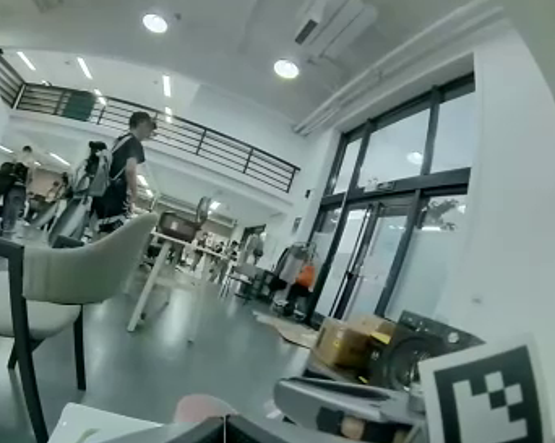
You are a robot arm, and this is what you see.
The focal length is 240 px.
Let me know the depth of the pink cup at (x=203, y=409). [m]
Roughly 0.225m.
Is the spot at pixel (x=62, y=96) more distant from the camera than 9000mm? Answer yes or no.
No.
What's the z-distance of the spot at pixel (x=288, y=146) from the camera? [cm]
Roughly 677.3cm.
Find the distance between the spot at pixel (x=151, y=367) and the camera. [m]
Roughly 1.090m.
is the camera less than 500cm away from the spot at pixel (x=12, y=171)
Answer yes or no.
Yes.
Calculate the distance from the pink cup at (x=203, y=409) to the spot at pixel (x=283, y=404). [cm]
Roughly 13.0cm.
